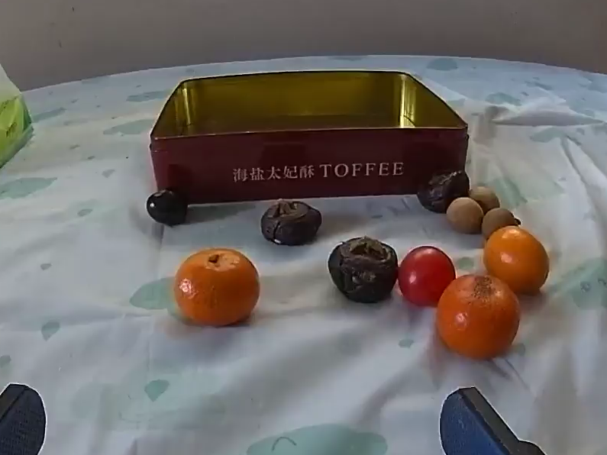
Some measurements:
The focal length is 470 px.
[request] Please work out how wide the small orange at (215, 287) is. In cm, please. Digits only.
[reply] 4.9
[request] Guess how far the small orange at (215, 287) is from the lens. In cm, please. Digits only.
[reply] 25.2
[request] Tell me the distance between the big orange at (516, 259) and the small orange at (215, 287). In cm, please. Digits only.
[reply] 16.9
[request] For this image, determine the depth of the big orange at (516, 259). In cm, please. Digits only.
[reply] 22.9
